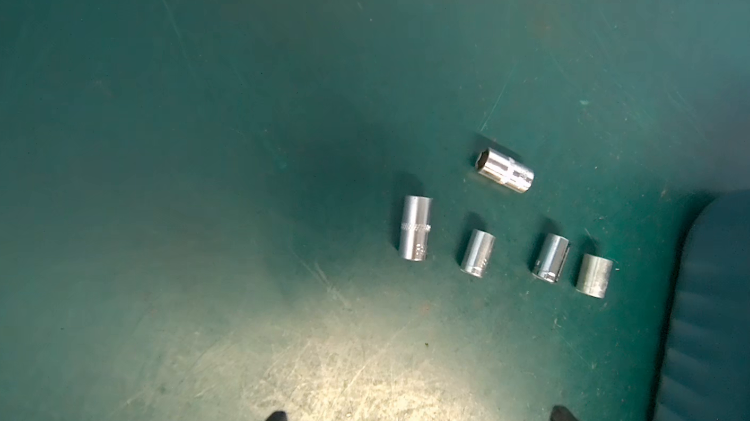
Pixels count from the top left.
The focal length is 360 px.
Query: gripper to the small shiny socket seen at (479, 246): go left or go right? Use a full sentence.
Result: Relative to the end effector, the small shiny socket seen at (479, 246) falls on the right.
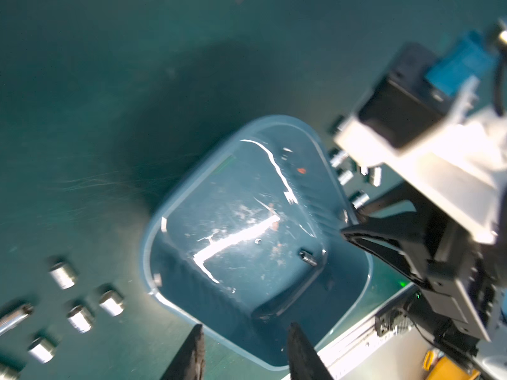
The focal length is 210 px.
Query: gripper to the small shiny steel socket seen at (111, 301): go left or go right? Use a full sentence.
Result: Relative to the end effector, the small shiny steel socket seen at (111, 301) falls on the left.
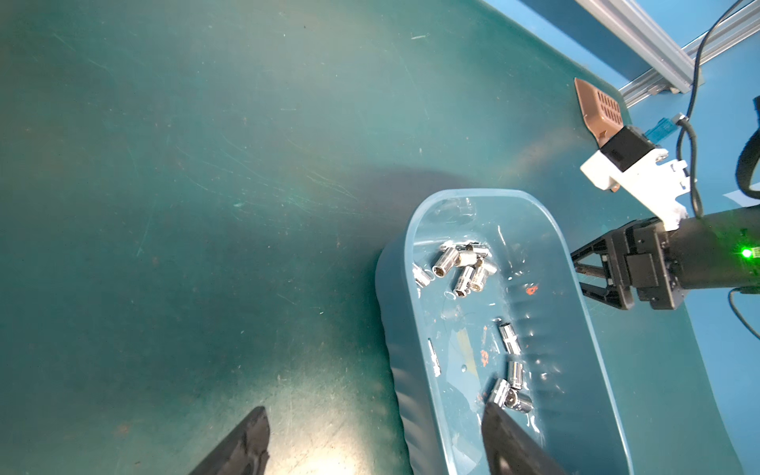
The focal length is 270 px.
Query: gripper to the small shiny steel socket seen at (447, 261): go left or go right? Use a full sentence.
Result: Relative to the end effector, the small shiny steel socket seen at (447, 261) falls on the right.
